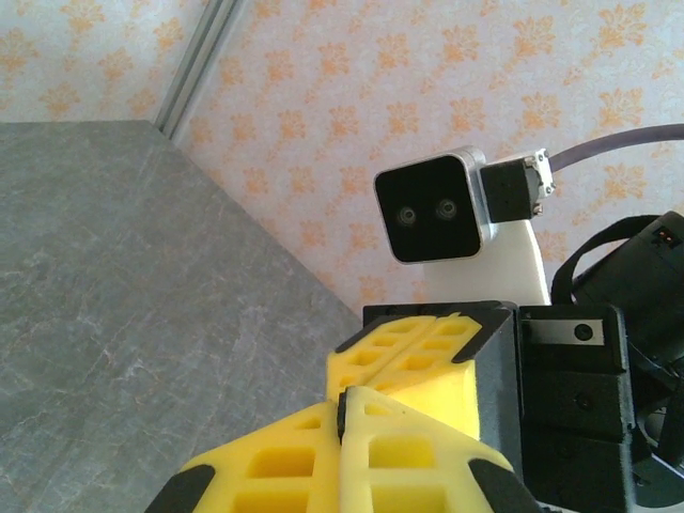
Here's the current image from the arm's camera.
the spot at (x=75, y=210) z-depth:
50.6 cm
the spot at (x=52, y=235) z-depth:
46.1 cm
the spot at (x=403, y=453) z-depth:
7.2 cm
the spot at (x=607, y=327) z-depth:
14.1 cm
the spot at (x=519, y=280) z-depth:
17.1 cm
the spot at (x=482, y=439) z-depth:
11.0 cm
